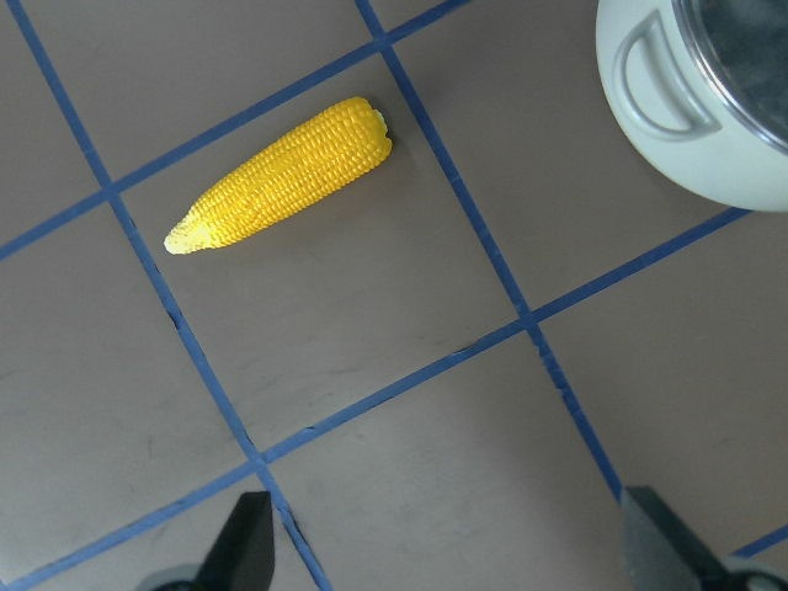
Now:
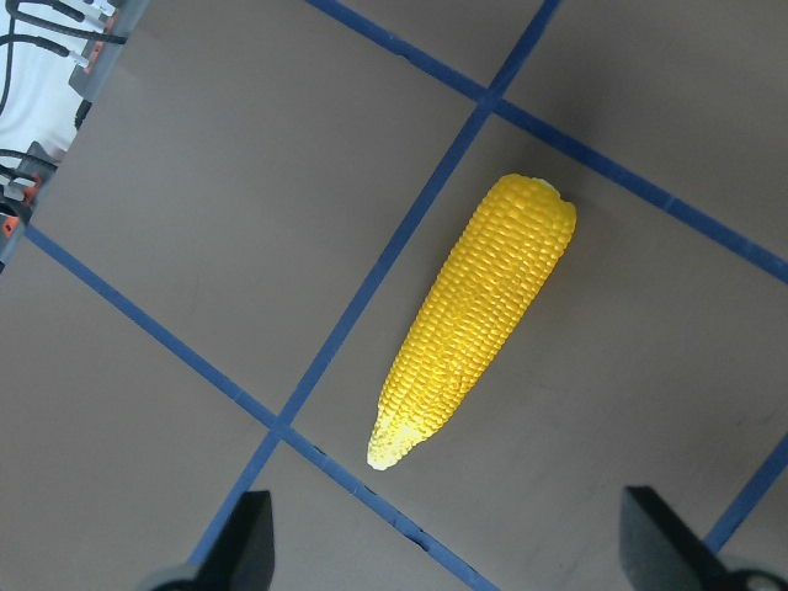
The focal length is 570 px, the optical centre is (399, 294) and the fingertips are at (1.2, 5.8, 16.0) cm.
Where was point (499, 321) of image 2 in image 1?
[301, 190]
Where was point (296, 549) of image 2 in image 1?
[79, 286]
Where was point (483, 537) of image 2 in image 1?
[221, 337]
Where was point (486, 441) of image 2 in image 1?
[256, 273]
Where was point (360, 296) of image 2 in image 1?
[217, 128]
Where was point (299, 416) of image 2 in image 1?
[129, 190]
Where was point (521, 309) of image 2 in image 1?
[321, 191]
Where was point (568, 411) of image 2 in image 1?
[320, 280]
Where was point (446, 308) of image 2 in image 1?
[270, 161]
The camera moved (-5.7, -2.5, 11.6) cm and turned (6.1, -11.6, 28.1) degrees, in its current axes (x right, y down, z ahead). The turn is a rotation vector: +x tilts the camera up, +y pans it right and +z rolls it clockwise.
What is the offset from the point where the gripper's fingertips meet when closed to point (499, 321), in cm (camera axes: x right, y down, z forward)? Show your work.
Same point in image 1: (301, 190)
Lens distortion: small
With the camera's turn undone = (301, 190) rotated by (-6.1, 11.6, -28.1) degrees = (392, 280)
Parallax in x = 392 - 499 = -107 px
Pixels from centre = 392 - 399 = -7 px
Depth = (focal length * move right - pixels from centre * move ahead) / parallax = (570 * (-5.7) - (-7) * 11.6) / (-107) = (-3249 - (-81.2)) / (-107) = -3167.8 / (-107) = 29.6 cm
Right of the camera = (x - centre x) * depth / focal length = (499 - 399) * 29.6 / 570 = 5.2 cm
Down from the camera = (y - centre y) * depth / focal length = (321 - 294) * 29.6 / 570 = 1.4 cm
Offset = (right, down, depth) - fingertips = (5.2, 1.4, 29.6) - (1.2, 5.8, 16.0) = (4.0, -4.4, 13.6) cm
Is that point where the fingertips would close? no
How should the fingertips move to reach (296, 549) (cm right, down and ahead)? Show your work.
Same point in image 1: (79, 286)
Lens distortion: small
With the camera's turn undone = (79, 286) rotated by (-6.1, 11.6, -28.1) degrees = (254, 458)
Parallax in y = 458 - 549 = -91 px
Pixels from centre = 458 - 294 = 164 px
Depth = (focal length * move down - pixels from centre * move ahead) / parallax = (570 * (-2.5) - 164 * 11.6) / (-91) = (-1425 - 1902.4) / (-91) = -3327.4 / (-91) = 36.6 cm
Right of the camera = (x - centre x) * depth / focal length = (296 - 399) * 36.6 / 570 = -6.6 cm
Down from the camera = (y - centre y) * depth / focal length = (549 - 294) * 36.6 / 570 = 16.4 cm
Offset = (right, down, depth) - fingertips = (-6.6, 16.4, 36.6) - (1.2, 5.8, 16.0) = (-7.8, 10.6, 20.6) cm
Is that point where the fingertips would close? no
